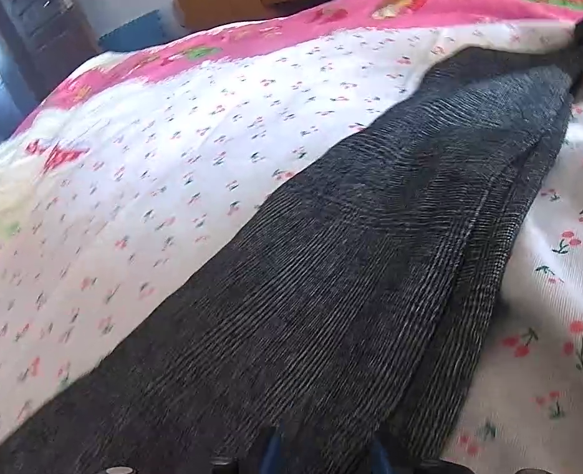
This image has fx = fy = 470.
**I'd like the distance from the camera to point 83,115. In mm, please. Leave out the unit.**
739

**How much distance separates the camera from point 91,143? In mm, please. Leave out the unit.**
596

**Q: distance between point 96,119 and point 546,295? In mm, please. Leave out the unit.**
699

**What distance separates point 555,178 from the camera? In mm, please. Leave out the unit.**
237

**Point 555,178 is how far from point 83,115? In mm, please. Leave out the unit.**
739

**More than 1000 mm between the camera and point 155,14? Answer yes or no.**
Yes.

